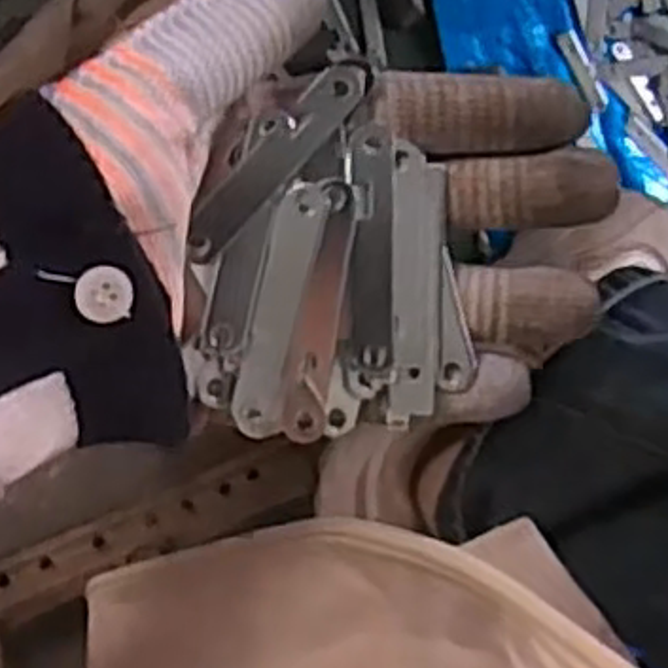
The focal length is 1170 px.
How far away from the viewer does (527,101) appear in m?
0.257

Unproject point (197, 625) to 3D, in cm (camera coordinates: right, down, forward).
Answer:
(-3.5, 7.5, 30.7)

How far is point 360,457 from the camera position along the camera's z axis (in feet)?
2.073

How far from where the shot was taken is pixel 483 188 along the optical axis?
0.858 feet

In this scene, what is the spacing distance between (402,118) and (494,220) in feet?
0.101

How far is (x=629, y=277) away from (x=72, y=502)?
327mm

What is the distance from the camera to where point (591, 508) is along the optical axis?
483 millimetres

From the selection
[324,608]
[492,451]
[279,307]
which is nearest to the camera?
[279,307]

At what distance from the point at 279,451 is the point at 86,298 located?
43.5 centimetres

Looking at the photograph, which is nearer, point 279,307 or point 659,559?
point 279,307

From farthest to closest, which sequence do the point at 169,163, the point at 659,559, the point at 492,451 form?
the point at 492,451 > the point at 659,559 > the point at 169,163

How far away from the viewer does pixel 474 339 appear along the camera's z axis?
265mm

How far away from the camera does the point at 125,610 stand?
0.324 m

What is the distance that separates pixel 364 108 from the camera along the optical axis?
258 millimetres

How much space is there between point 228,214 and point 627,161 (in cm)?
47.1

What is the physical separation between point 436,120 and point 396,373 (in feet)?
0.188

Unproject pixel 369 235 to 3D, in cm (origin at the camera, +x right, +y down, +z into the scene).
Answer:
(0.8, -2.2, 25.9)

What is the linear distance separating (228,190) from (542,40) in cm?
45.2

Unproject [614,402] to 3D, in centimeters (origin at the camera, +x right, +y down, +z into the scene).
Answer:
(11.7, 2.8, 50.0)

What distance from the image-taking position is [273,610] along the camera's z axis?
293 millimetres

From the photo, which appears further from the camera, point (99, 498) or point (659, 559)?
point (99, 498)

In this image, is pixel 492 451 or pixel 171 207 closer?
pixel 171 207

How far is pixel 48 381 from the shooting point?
0.235m
